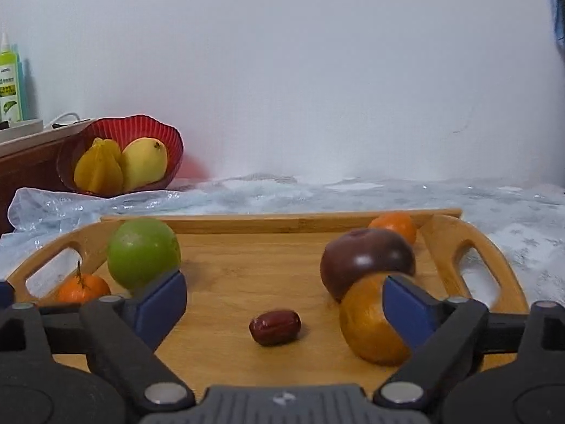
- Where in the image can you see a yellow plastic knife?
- I don't see any yellow plastic knife in this image.
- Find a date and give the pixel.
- (274, 326)
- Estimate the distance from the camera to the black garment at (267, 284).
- I'd need a view that shows the black garment, and this one doesn't.
